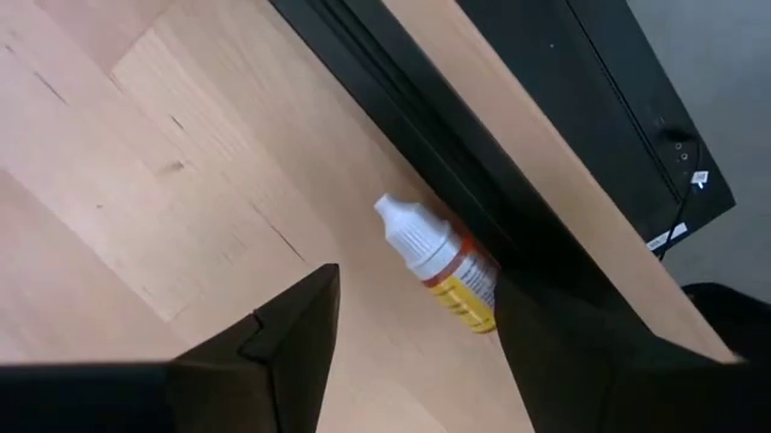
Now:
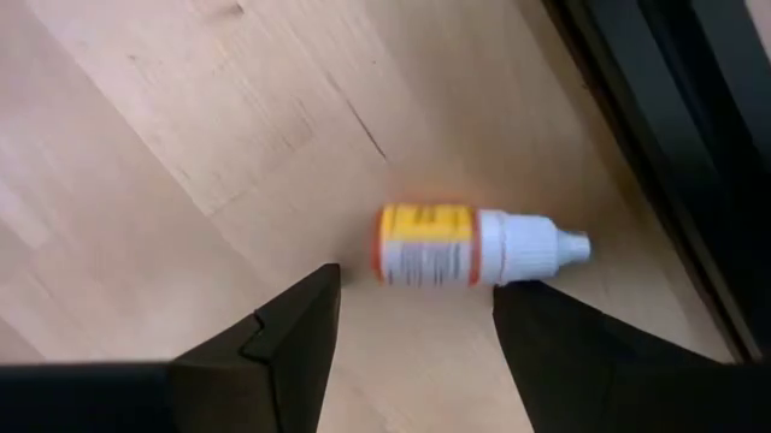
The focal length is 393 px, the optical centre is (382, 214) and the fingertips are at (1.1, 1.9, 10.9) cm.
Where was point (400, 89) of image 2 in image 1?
[306, 211]
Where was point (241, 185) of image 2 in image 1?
[192, 294]
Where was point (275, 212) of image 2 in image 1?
[222, 311]
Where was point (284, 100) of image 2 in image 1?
[222, 226]
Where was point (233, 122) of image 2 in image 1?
[182, 246]
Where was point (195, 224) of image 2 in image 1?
[157, 331]
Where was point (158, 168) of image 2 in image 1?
[122, 288]
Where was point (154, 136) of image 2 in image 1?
[119, 263]
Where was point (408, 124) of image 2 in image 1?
[316, 235]
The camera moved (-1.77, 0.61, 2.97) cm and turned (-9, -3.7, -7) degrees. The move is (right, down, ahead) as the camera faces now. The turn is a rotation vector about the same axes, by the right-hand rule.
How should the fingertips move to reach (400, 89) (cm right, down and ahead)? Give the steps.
Match in image 1: (306, 211)
Lens distortion: small
Corrected for the turn = (306, 211) rotated by (9, 3.7, 7) degrees = (336, 141)
Shift in x = 336 - 400 = -64 px
Pixels from centre = 336 - 382 = -46 px
Depth = (focal length × move right - pixels from centre × move ahead) / shift = (393 × (-1.77) - (-46) × 2.97) / (-64) = (-695.61 - (-136.62)) / (-64) = -558.99 / (-64) = 8.7 cm
Right of the camera = (x - centre x) × depth / focal length = (400 - 382) × 8.7 / 393 = 0.4 cm
Down from the camera = (y - centre y) × depth / focal length = (89 - 214) × 8.7 / 393 = -2.8 cm
From the fingertips = (right, down, depth) - fingertips = (0.4, -2.8, 8.7) - (1.1, 1.9, 10.9) = (-0.7, -4.7, -2.2) cm
Between the fingers? no
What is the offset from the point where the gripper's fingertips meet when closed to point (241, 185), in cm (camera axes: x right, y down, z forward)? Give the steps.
Match in image 1: (192, 294)
Lens distortion: small
Corrected for the turn = (192, 294) rotated by (9, 3.7, 7) degrees = (221, 209)
Shift in y = 209 - 185 = 24 px
Pixels from centre = 209 - 214 = -5 px
Depth = (focal length × move down - pixels from centre × move ahead) / shift = (393 × 0.61 - (-5) × 2.97) / 24 = (239.73 - (-14.85)) / 24 = 254.58 / 24 = 10.6 cm
Right of the camera = (x - centre x) × depth / focal length = (241 - 382) × 10.6 / 393 = -3.8 cm
Down from the camera = (y - centre y) × depth / focal length = (185 - 214) × 10.6 / 393 = -0.8 cm
From the fingertips = (right, down, depth) - fingertips = (-3.8, -0.8, 10.6) - (1.1, 1.9, 10.9) = (-4.9, -2.7, -0.3) cm
Between the fingers? no
